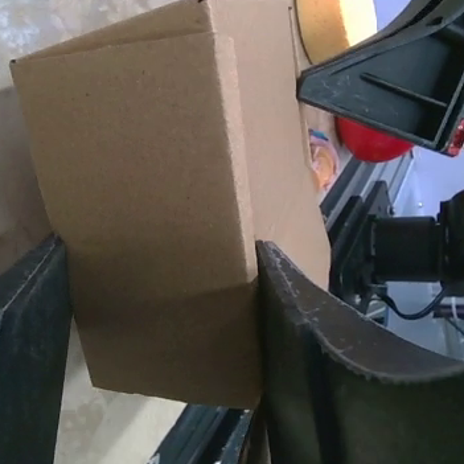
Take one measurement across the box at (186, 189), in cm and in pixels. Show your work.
Physical size ≈ 9.8 cm
Edge pixels: (144, 15), (240, 406)
Size in pixels = √((240 - 144)² + (406 - 15)²) = 403 px
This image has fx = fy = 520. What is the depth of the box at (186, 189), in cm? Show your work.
Distance = focal length × physical size / size in pixels = 520 × 9.8 / 403 = 12.6 cm
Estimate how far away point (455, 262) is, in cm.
43.0
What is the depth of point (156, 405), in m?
0.236
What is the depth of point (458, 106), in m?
0.268
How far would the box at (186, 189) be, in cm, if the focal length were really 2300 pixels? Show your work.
Distance = focal length × physical size / size in pixels = 2300 × 9.8 / 403 = 55.9 cm
